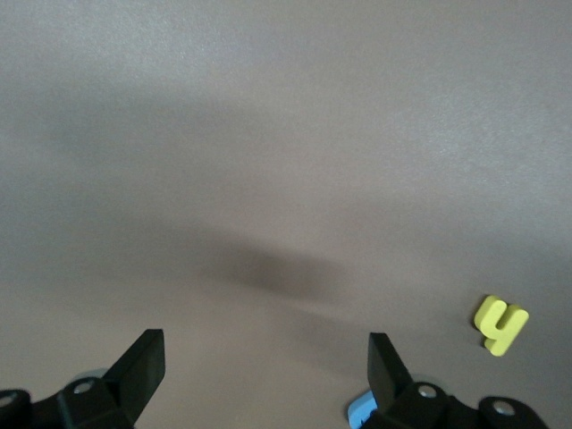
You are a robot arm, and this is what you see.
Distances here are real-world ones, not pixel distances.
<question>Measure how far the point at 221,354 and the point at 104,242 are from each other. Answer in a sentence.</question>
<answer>The point at 104,242 lies at a distance from the point at 221,354 of about 105 mm.</answer>
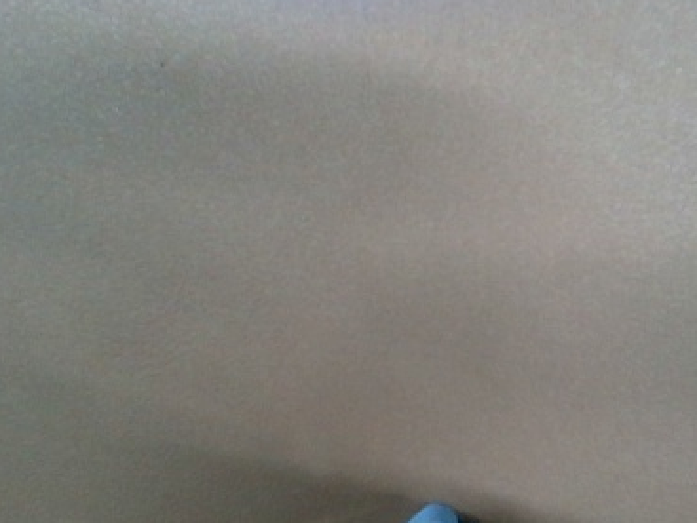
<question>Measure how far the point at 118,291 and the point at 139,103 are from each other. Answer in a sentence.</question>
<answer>The point at 139,103 lies at a distance from the point at 118,291 of about 36 mm.</answer>
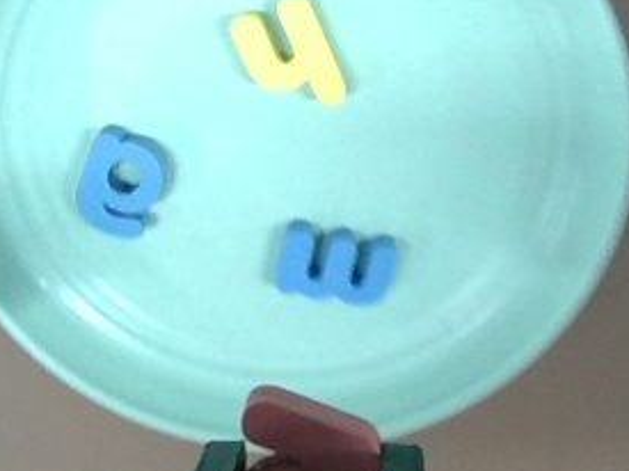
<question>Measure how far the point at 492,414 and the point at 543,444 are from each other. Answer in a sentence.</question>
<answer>The point at 543,444 lies at a distance from the point at 492,414 of about 26 mm.</answer>
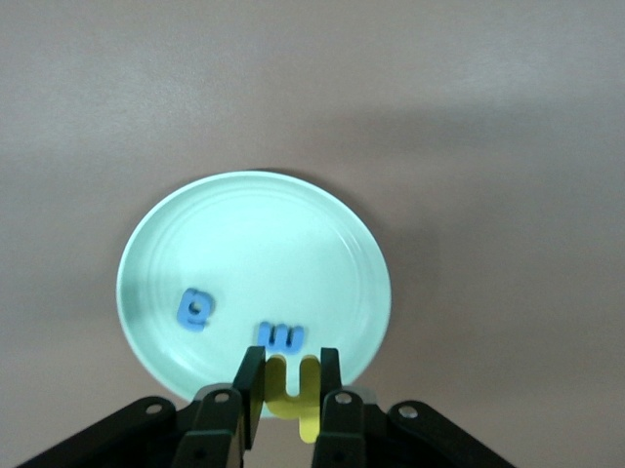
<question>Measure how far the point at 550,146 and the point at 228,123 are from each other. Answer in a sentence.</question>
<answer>The point at 228,123 lies at a distance from the point at 550,146 of about 239 mm.</answer>
